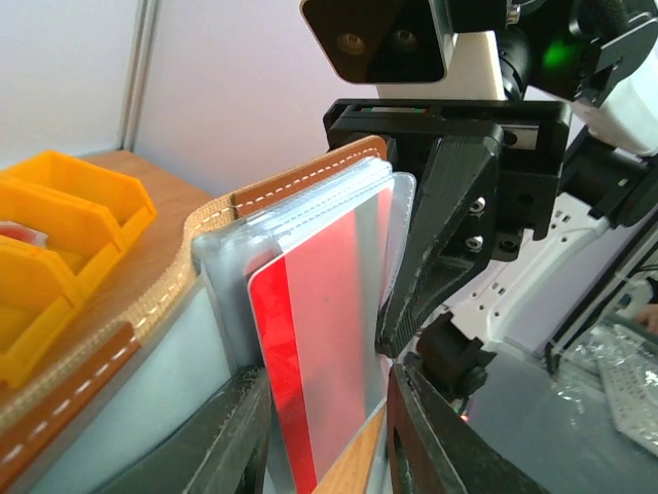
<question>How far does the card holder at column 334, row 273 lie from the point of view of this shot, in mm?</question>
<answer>In camera coordinates, the card holder at column 334, row 273 has a depth of 101 mm.</answer>
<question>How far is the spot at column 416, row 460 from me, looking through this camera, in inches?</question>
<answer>Along the camera's viewing axis, the spot at column 416, row 460 is 2.8 in out.</answer>
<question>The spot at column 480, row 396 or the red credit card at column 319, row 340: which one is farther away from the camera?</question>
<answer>Looking at the spot at column 480, row 396 and the red credit card at column 319, row 340, the one further back is the spot at column 480, row 396.</answer>
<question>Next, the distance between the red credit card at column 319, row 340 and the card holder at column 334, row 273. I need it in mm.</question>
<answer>distance from the red credit card at column 319, row 340 to the card holder at column 334, row 273 is roughly 18 mm</answer>
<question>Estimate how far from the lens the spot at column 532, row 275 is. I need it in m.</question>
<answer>The spot at column 532, row 275 sits 0.446 m from the camera.</answer>
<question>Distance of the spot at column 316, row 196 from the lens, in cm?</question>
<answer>The depth of the spot at column 316, row 196 is 9.5 cm.</answer>
